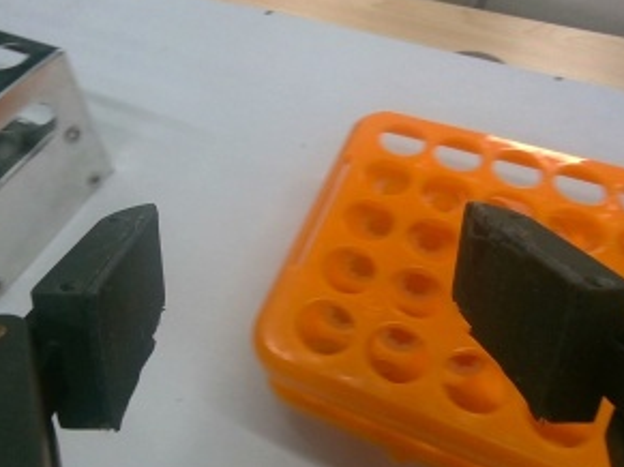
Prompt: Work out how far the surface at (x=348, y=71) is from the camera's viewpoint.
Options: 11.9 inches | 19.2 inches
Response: 11.9 inches

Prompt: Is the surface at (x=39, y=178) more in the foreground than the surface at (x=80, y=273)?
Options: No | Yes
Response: No

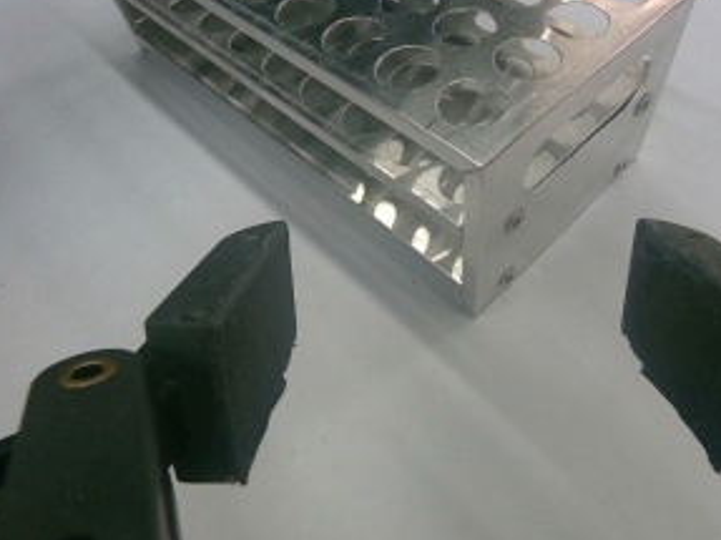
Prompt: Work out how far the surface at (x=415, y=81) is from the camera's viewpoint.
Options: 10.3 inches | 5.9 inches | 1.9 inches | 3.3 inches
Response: 5.9 inches

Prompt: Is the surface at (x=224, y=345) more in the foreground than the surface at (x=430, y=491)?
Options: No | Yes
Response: Yes

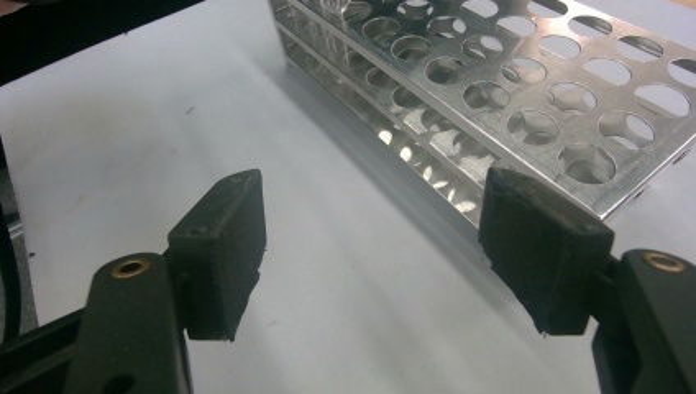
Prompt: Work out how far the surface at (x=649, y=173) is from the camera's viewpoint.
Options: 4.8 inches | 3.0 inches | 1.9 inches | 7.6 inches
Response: 4.8 inches

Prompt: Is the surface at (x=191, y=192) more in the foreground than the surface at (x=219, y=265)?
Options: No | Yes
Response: No

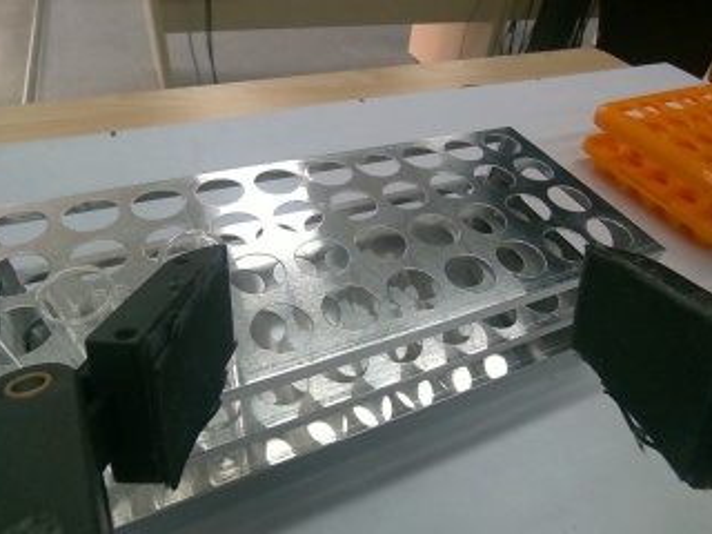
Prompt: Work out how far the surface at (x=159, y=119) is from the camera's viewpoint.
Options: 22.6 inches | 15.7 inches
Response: 15.7 inches

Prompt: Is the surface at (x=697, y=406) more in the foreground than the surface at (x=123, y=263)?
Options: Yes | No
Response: Yes

